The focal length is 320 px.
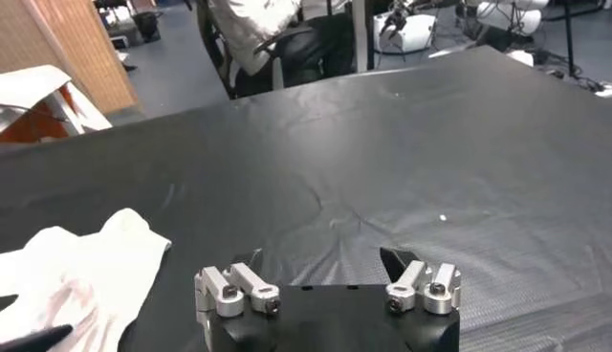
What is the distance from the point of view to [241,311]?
0.16 m

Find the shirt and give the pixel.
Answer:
(82, 276)

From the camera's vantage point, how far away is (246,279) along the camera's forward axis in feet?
0.56

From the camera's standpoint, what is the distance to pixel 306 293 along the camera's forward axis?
17.1cm

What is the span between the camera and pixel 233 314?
153 mm

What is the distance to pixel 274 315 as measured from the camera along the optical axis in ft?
0.51

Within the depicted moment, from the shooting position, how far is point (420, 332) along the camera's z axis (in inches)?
5.68
